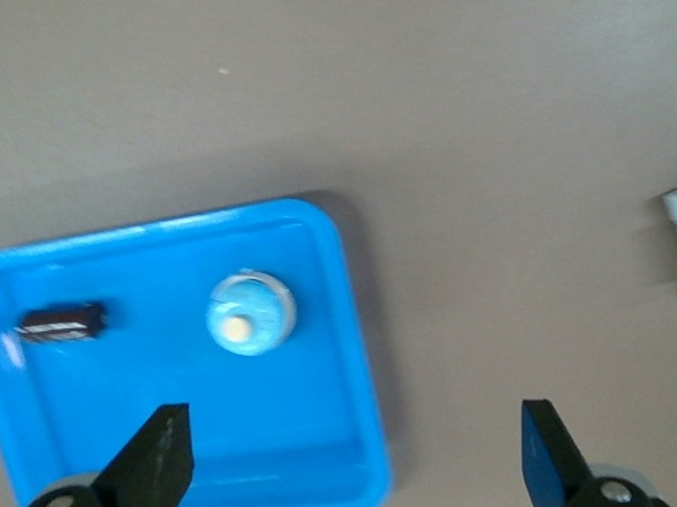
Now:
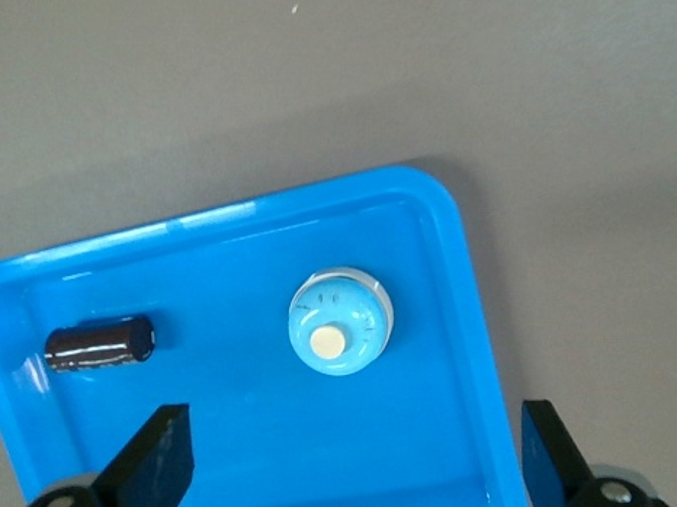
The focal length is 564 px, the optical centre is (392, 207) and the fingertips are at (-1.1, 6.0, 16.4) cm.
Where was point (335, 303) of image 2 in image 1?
[244, 300]
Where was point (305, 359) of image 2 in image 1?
[219, 342]
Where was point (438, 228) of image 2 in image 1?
[322, 247]
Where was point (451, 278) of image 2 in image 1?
[332, 284]
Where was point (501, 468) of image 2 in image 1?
[368, 433]
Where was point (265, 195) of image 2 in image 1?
[196, 213]
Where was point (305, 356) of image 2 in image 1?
[219, 339]
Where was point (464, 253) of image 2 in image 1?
[341, 266]
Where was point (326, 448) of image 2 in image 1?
[237, 413]
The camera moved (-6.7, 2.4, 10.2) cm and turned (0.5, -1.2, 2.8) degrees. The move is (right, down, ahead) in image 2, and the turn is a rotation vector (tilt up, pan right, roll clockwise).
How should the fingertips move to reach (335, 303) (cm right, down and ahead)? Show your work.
In image 1: (244, 300)
Lens distortion: small
Corrected for the turn = (244, 300) rotated by (-0.5, 1.2, -2.8) degrees = (261, 311)
Disparity in x = 261 - 335 = -74 px
Pixels from centre = 261 - 392 = -131 px
Depth = (focal length × move right - pixels from centre × move ahead) / disparity = (564 × (-6.7) - (-131) × 10.2) / (-74) = (-3778.8 - (-1336.2)) / (-74) = -2442.6 / (-74) = 33.0 cm
Right of the camera = (x - centre x) × depth / focal length = (335 - 392) × 33.0 / 564 = -3.3 cm
Down from the camera = (y - centre y) × depth / focal length = (303 - 207) × 33.0 / 564 = 5.6 cm
From the fingertips = (right, down, depth) - fingertips = (-3.3, 5.6, 33.0) - (-1.1, 6.0, 16.4) = (-2.2, -0.4, 16.6) cm
Between the fingers? no
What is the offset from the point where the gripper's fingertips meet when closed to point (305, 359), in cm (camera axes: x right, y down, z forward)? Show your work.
In image 1: (219, 342)
Lens distortion: small
Corrected for the turn = (219, 342) rotated by (-0.5, 1.2, -2.8) degrees = (238, 354)
Disparity in x = 238 - 305 = -67 px
Pixels from centre = 238 - 392 = -154 px
Depth = (focal length × move right - pixels from centre × move ahead) / disparity = (564 × (-6.7) - (-154) × 10.2) / (-67) = (-3778.8 - (-1570.8)) / (-67) = -2208 / (-67) = 33.0 cm
Right of the camera = (x - centre x) × depth / focal length = (305 - 392) × 33.0 / 564 = -5.1 cm
Down from the camera = (y - centre y) × depth / focal length = (359 - 207) × 33.0 / 564 = 8.9 cm
From the fingertips = (right, down, depth) - fingertips = (-5.1, 8.9, 33.0) - (-1.1, 6.0, 16.4) = (-4.0, 2.9, 16.6) cm
Between the fingers? no
